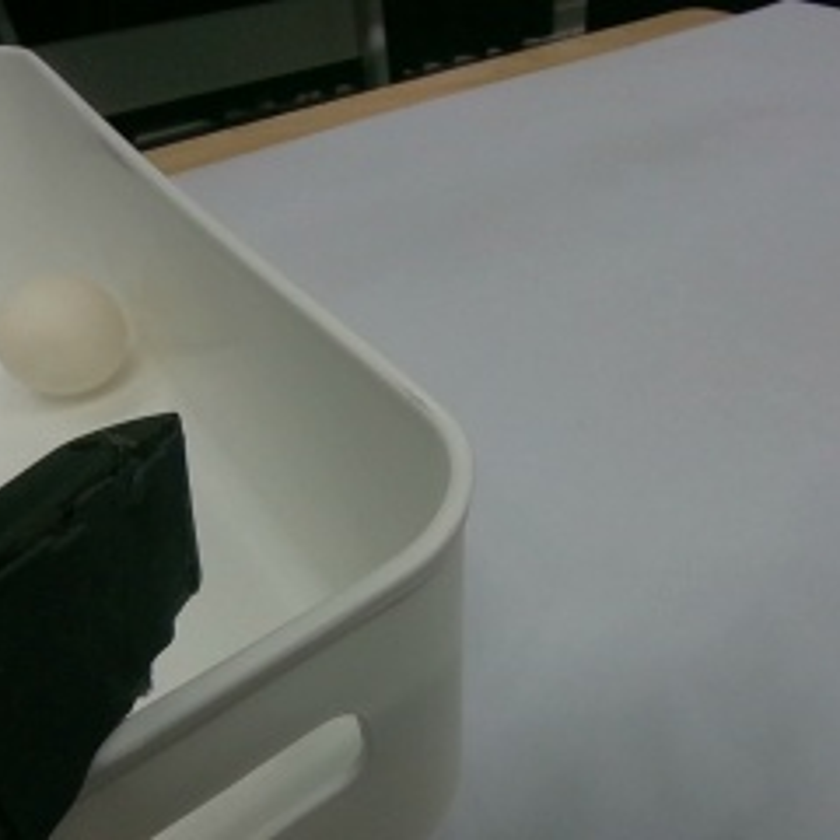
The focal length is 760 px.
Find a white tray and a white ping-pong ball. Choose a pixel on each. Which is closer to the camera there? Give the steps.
White tray: pixel (313, 656), depth ≈ 8.3 cm
White ping-pong ball: pixel (61, 334), depth ≈ 25.2 cm
Depths: 8.3 < 25.2
Closer to the camera: white tray
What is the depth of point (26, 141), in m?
0.268
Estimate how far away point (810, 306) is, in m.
0.301
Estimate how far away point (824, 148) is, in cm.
41.8
